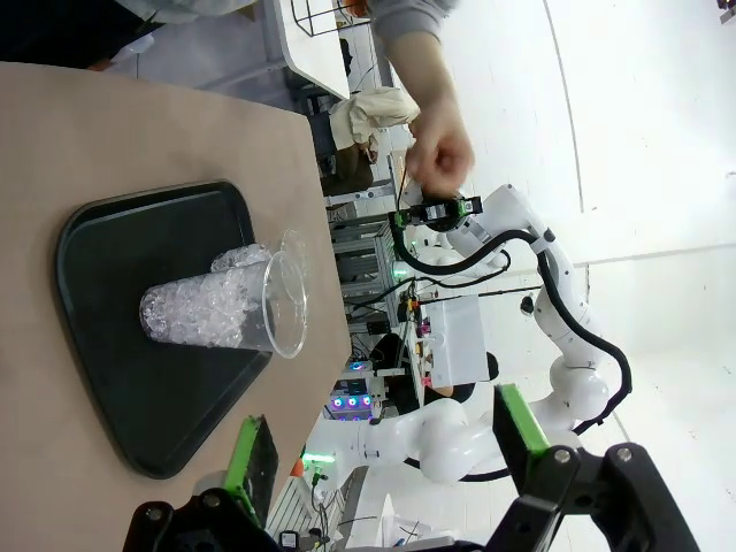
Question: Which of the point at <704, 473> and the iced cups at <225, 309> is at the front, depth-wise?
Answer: iced cups at <225, 309>

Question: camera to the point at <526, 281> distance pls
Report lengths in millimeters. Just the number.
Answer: 3884

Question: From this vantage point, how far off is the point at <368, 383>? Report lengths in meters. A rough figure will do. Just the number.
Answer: 2.75

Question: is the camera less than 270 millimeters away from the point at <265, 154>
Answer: no

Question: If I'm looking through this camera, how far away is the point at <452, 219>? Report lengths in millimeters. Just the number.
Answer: 656

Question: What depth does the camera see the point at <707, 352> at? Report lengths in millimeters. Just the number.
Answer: 3337

